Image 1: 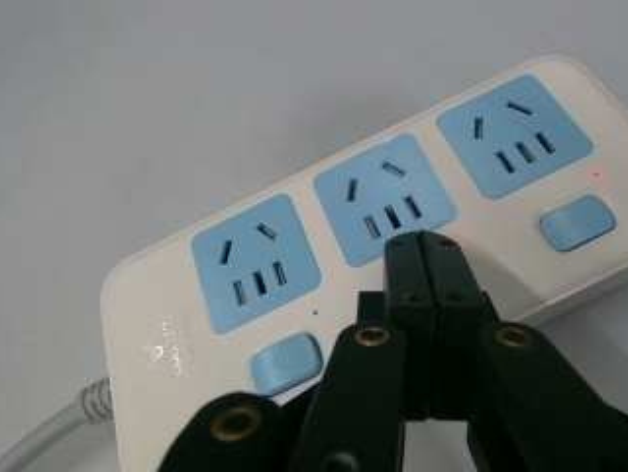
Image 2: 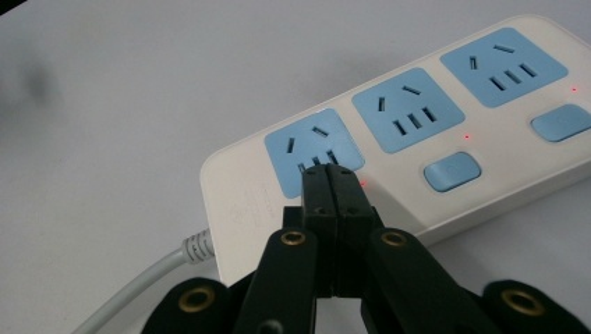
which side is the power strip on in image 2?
Right.
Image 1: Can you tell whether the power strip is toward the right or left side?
Right.
